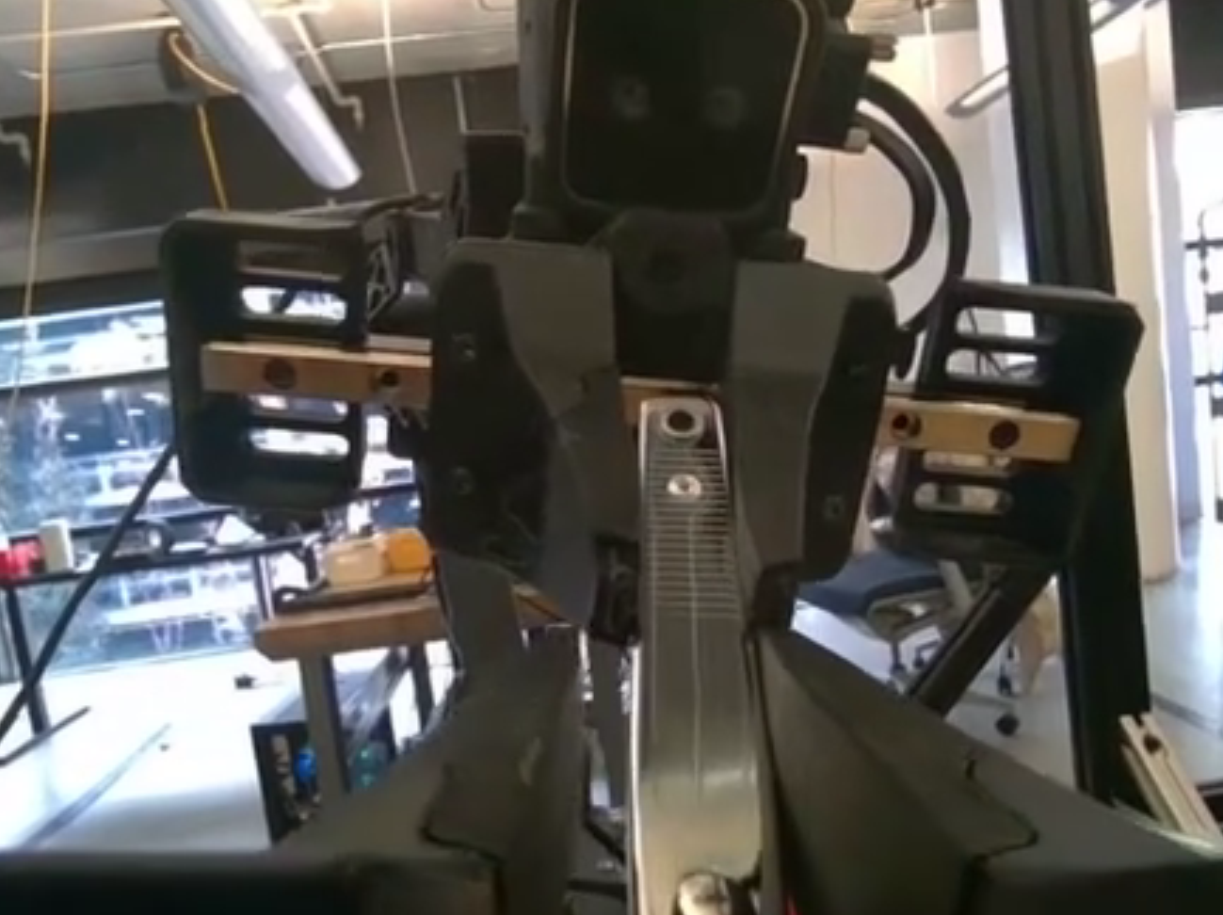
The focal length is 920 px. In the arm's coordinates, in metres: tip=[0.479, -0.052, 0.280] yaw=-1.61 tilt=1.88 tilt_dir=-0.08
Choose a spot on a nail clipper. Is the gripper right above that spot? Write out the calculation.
Nail clipper: pixel (670, 642)
Where the gripper would land: (683, 667)
Offset right in the picture ≈ -0.001 m
Offset up in the picture ≈ -0.006 m (measured in the arm's xy plane; from this camera angle, the point appears above the landing spot)
Picture right, in the arm's axes = (cos(yaw), sin(yaw)) = (cos(-1.61), sin(-1.61)) = (-0.039, -0.999)
Picture up, in the arm's axes = (-sin(yaw), cos(yaw)) = (0.999, -0.039)
Move = offset right · picture right + offset up · picture up = -0.001 · (-0.039, -0.999) + (-0.006) · (0.999, -0.039) = (-0.006, 0.001) m
Goal = tip + move = (0.479, -0.052) + (-0.006, 0.001) = (0.473, -0.051) m
Distance to move = √((-0.006)² + 0.001²) = 0.006 m
Lined up (within 0.02 m)? 0.006 < 0.02, so yes
